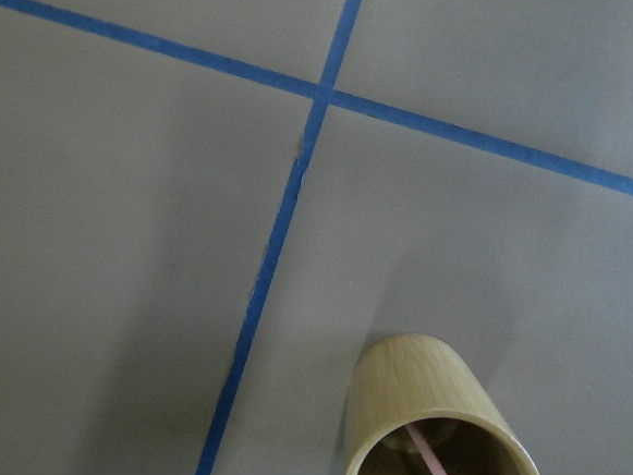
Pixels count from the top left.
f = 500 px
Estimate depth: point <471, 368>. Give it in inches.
I'd say 13 in.

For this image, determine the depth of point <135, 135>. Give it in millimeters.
Looks like 338 mm.

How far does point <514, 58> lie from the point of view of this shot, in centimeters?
The camera is 32 cm from point <514, 58>.

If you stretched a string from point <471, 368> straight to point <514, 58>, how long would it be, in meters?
It's about 0.20 m.

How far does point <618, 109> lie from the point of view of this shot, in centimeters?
The depth is 31 cm.

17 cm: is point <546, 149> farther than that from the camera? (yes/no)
yes

